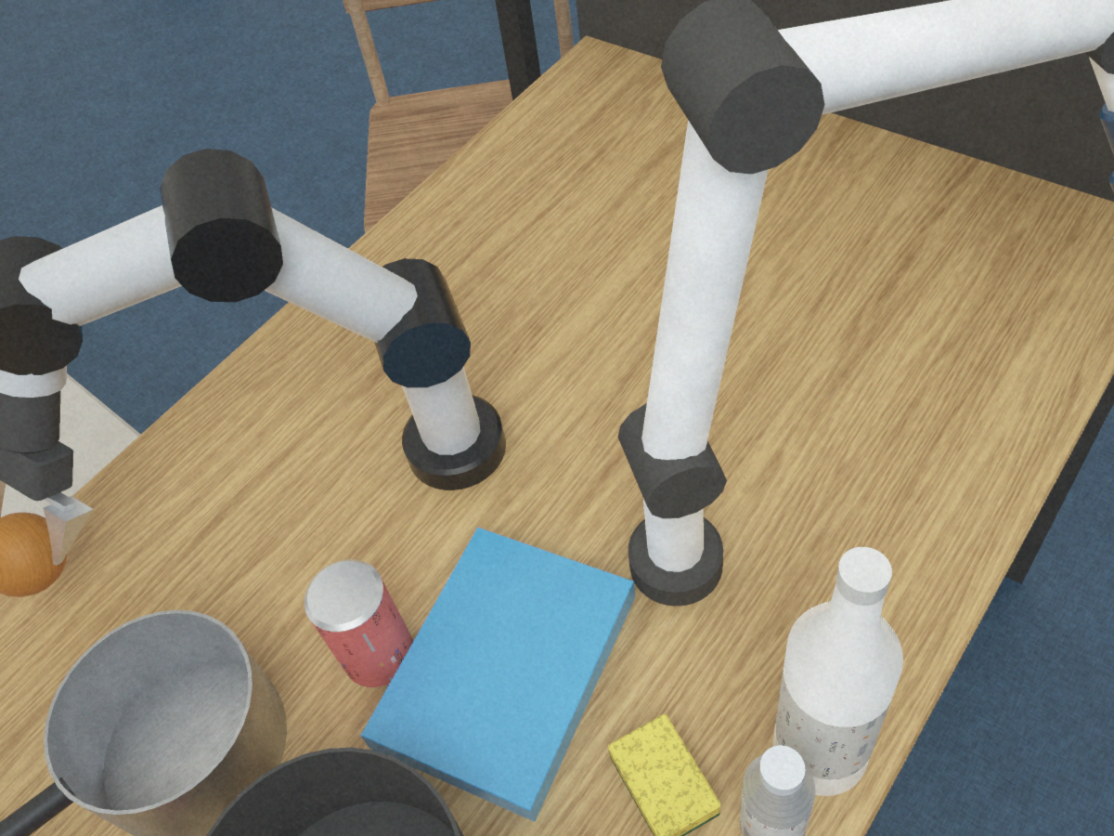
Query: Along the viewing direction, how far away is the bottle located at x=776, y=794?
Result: Roughly 70.0 centimeters.
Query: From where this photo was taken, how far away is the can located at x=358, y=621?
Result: 82.3 centimeters or so.
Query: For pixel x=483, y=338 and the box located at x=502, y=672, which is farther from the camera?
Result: Pixel x=483, y=338 lies farther out.
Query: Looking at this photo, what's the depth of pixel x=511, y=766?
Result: About 82.8 centimeters.
